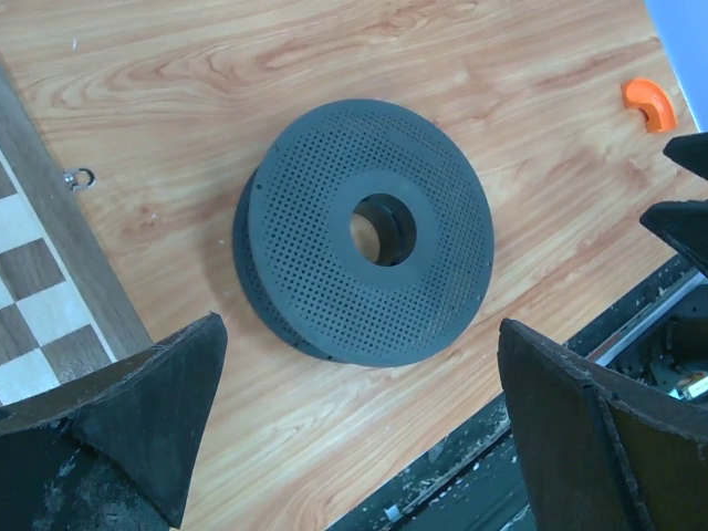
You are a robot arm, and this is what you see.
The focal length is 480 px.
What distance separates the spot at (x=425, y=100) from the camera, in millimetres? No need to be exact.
about 464 millimeters
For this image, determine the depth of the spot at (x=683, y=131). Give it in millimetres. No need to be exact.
about 630 millimeters
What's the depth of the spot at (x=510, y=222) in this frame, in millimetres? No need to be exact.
about 486 millimeters
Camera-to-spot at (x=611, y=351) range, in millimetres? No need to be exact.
about 519 millimeters
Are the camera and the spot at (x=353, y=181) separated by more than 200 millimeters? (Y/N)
Y
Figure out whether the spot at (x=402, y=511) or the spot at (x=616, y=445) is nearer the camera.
the spot at (x=616, y=445)
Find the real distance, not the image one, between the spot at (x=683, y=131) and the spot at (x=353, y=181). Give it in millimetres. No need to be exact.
about 539 millimeters
